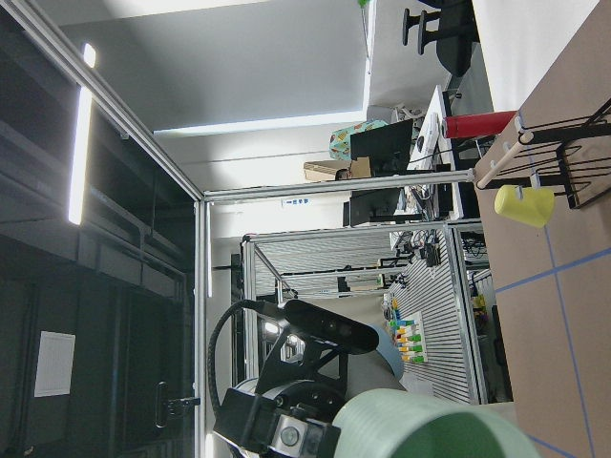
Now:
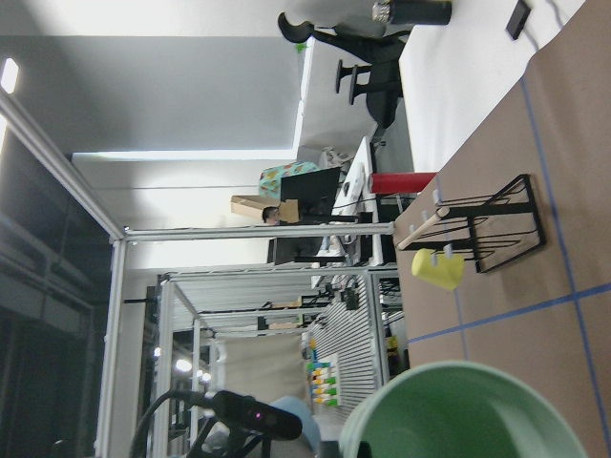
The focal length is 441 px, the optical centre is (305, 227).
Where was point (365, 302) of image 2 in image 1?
[446, 257]
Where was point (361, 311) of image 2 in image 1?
[443, 266]
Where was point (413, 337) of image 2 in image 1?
[501, 286]
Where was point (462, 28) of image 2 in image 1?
out of view
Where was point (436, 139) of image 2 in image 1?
[519, 72]
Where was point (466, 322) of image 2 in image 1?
[558, 264]
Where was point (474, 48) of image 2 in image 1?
out of view
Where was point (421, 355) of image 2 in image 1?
[510, 305]
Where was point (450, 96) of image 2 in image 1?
[533, 20]
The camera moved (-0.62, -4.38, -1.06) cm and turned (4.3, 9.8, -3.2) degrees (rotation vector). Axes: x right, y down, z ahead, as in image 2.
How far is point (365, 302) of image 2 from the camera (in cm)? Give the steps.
Match in image 1: (446, 257)
Lens distortion: small
Without the rotation = (446, 257) rotated by (-4.3, -9.8, 3.2) degrees = (365, 294)
Disparity in y = 294 − 302 = -8 px, too small to triangulate
Depth by eye ≈ 213.0 cm
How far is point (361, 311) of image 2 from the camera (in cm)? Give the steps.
Match in image 1: (443, 266)
Lens distortion: small
Without the rotation = (443, 266) rotated by (-4.3, -9.8, 3.2) degrees = (361, 303)
Disparity in y = 303 − 311 = -8 px, too small to triangulate
Depth by eye ≈ 221.2 cm
